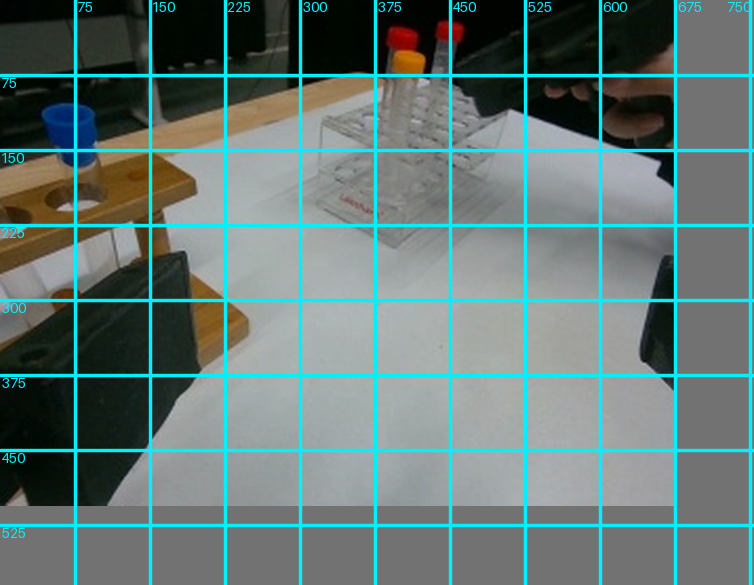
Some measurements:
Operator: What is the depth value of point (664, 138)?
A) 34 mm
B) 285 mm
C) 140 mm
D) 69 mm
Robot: B) 285 mm
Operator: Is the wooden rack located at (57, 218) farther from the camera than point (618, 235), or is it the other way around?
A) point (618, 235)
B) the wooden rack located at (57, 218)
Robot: A) point (618, 235)
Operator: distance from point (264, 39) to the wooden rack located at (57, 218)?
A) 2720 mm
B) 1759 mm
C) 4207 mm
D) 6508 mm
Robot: A) 2720 mm
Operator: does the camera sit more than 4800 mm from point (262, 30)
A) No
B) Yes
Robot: A) No
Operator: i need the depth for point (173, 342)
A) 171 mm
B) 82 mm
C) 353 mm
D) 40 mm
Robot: B) 82 mm
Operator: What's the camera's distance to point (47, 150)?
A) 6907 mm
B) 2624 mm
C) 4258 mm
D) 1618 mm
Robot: D) 1618 mm
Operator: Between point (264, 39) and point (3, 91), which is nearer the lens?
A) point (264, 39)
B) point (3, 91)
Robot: B) point (3, 91)
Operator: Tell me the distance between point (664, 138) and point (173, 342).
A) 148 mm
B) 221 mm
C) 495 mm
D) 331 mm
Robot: D) 331 mm
